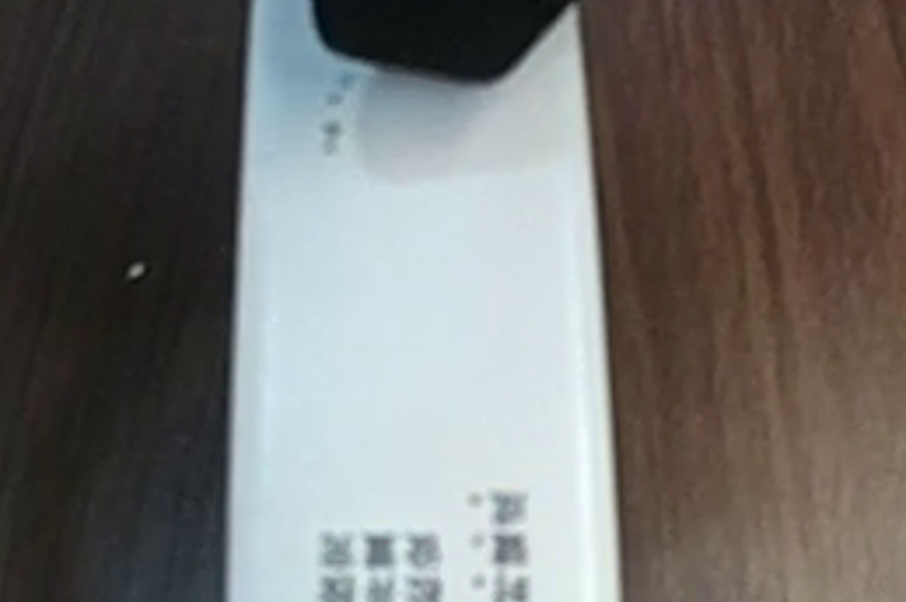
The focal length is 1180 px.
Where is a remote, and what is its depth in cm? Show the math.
Location: (421, 341)
Opposite edges: (236, 442), (606, 442)
Size in pixels = 606 - 236 = 370 px
True size ~ 2.7 cm
Distance from the camera = focal length * true size / size in pixels = 1180 * 2.7 / 370 = 8.6 cm
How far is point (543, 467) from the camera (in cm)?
8.3
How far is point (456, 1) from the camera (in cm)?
8.4
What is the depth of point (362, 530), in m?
0.082
